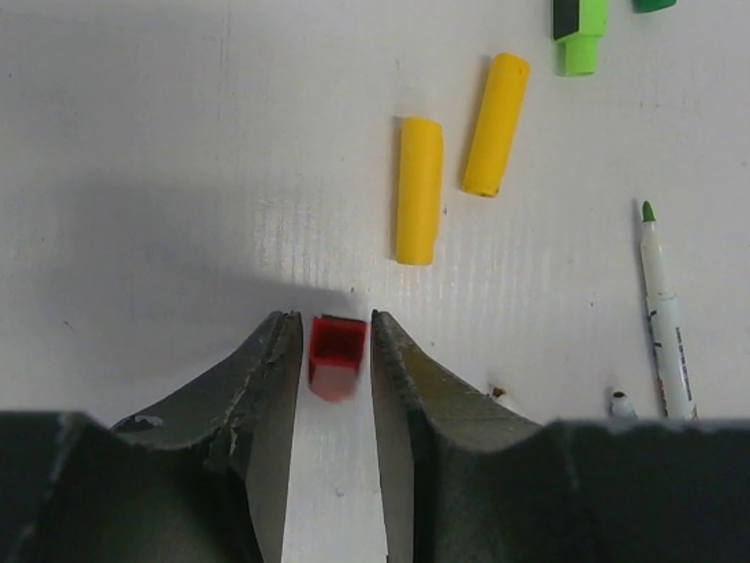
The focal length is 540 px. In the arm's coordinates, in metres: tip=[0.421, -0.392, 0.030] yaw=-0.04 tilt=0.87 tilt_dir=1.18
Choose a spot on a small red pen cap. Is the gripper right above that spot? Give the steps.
Small red pen cap: at (339, 355)
Going straight down, the gripper lands at: (332, 323)
Error right in the image ≈ -0.003 m
Error up in the image ≈ -0.006 m
Image right, in the arm's axes = (cos(yaw), sin(yaw)) = (cos(-0.04), sin(-0.04)) = (0.999, -0.040)
Image up, in the arm's axes = (-sin(yaw), cos(yaw)) = (0.040, 0.999)
Move = error right × image right + error up × image up = -0.003 × (0.999, -0.040) + (-0.006) × (0.040, 0.999) = (-0.003, -0.006) m
Goal = tip + move = (0.421, -0.392) + (-0.003, -0.006) = (0.418, -0.398) m
Length of the move = √((-0.003)² + (-0.006)²) = 0.007 m
Lined up (within 0.02 m)? 0.007 < 0.02, so yes
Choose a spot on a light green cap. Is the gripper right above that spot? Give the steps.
Light green cap: at (581, 10)
Going straight down, the gripper lands at: (332, 323)
Error right in the image ≈ 0.077 m
Error up in the image ≈ 0.092 m
Image right, in the arm's axes = (cos(yaw), sin(yaw)) = (cos(-0.04), sin(-0.04)) = (0.999, -0.040)
Image up, in the arm's axes = (-sin(yaw), cos(yaw)) = (0.040, 0.999)
Move = error right × image right + error up × image up = 0.077 × (0.999, -0.040) + 0.092 × (0.040, 0.999) = (0.081, 0.089) m
Goal = tip + move = (0.421, -0.392) + (0.081, 0.089) = (0.502, -0.303) m
Length of the move = √(0.081² + 0.089²) = 0.120 m
Lined up (within 0.02 m)? 0.120 ≥ 0.02, so no
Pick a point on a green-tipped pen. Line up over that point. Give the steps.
Green-tipped pen: at (660, 314)
Going straight down, the gripper lands at: (332, 323)
Error right in the image ≈ 0.128 m
Error up in the image ≈ -0.006 m
Image right, in the arm's axes = (cos(yaw), sin(yaw)) = (cos(-0.04), sin(-0.04)) = (0.999, -0.040)
Image up, in the arm's axes = (-sin(yaw), cos(yaw)) = (0.040, 0.999)
Move = error right × image right + error up × image up = 0.128 × (0.999, -0.040) + (-0.006) × (0.040, 0.999) = (0.128, -0.011) m
Goal = tip + move = (0.421, -0.392) + (0.128, -0.011) = (0.549, -0.403) m
Length of the move = √(0.128² + (-0.011)²) = 0.128 m
Already lined up (within 0.02 m)? 0.128 ≥ 0.02, so no
